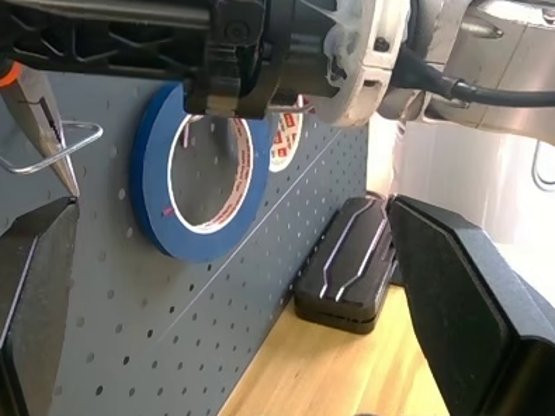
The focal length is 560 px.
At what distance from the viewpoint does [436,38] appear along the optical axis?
181mm

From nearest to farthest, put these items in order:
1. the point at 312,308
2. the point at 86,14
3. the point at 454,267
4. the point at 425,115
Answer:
the point at 454,267
the point at 86,14
the point at 425,115
the point at 312,308

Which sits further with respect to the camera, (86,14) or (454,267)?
(86,14)

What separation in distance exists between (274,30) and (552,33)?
0.287 ft

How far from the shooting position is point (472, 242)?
0.348 ft

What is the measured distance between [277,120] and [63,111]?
0.748 feet

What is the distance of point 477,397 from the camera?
0.096m

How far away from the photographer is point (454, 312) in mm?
105

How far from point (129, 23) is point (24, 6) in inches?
1.12

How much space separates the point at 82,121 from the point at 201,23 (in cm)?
12.3

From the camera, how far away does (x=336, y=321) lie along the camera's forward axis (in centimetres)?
55.6

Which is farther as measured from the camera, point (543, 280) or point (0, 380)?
point (543, 280)

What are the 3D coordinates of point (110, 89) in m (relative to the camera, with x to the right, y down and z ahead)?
(-0.083, -0.059, 0.269)

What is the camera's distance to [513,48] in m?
0.185

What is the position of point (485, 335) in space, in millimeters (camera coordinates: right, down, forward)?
(33, 21, 94)

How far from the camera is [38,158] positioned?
0.229 m

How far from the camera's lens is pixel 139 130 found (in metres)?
0.295
